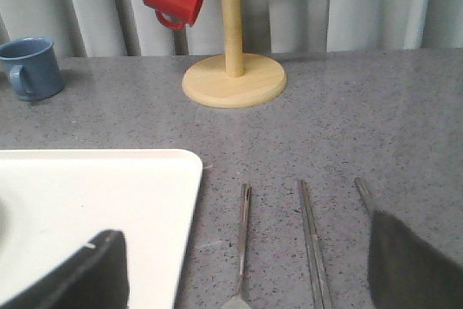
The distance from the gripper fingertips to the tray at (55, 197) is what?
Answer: 0.360 metres.
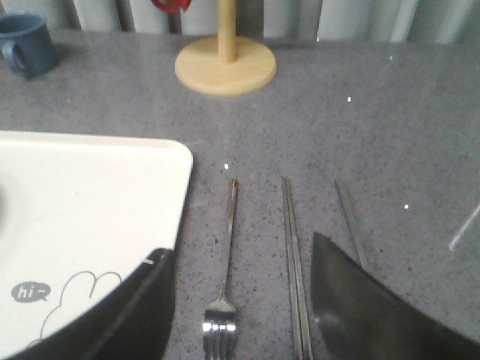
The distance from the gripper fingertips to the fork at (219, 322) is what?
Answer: 0.194 metres.
